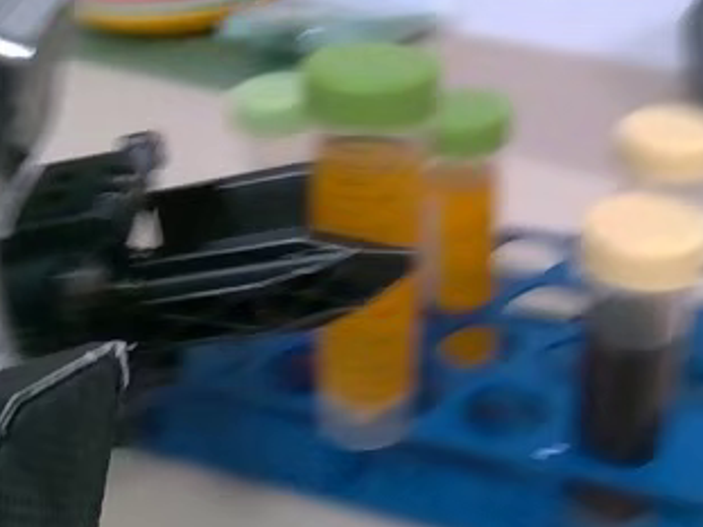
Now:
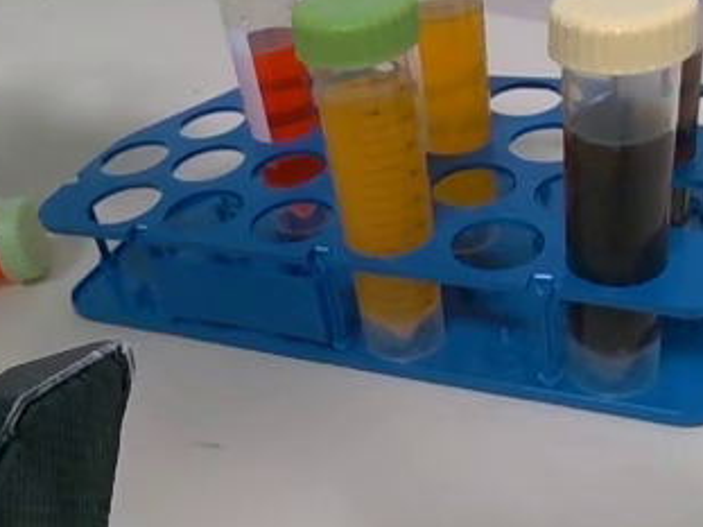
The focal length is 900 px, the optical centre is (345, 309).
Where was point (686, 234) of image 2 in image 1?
[677, 415]
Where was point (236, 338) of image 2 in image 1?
[234, 476]
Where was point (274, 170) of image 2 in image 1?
hidden
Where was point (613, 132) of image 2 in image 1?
[627, 333]
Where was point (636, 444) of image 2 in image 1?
out of view
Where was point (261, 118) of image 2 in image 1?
hidden
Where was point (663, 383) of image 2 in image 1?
out of view
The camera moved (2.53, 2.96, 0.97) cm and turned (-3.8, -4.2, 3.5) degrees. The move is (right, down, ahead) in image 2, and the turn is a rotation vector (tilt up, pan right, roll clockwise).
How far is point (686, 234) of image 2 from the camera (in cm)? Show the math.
Match in image 1: (677, 415)
Lens distortion: small
With the camera's turn undone = (677, 415) rotated by (3.8, 4.2, -3.5) degrees = (757, 334)
Disparity in y = 334 - 234 = 100 px
Pixels from centre = 334 - 309 = 25 px
Depth = (focal length * move down - pixels from centre * move ahead) / disparity = (900 * 2.96 - 25 * 0.97) / 100 = (2664 - 24.25) / 100 = 2639.75 / 100 = 26.4 cm
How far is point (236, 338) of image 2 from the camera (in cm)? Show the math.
Match in image 1: (234, 476)
Lens distortion: small
With the camera's turn undone = (234, 476) rotated by (3.8, 4.2, -3.5) degrees = (310, 418)
Disparity in y = 418 - 338 = 80 px
Pixels from centre = 418 - 309 = 109 px
Depth = (focal length * move down - pixels from centre * move ahead) / disparity = (900 * 2.96 - 109 * 0.97) / 80 = (2664 - 105.73) / 80 = 2558.27 / 80 = 32.0 cm
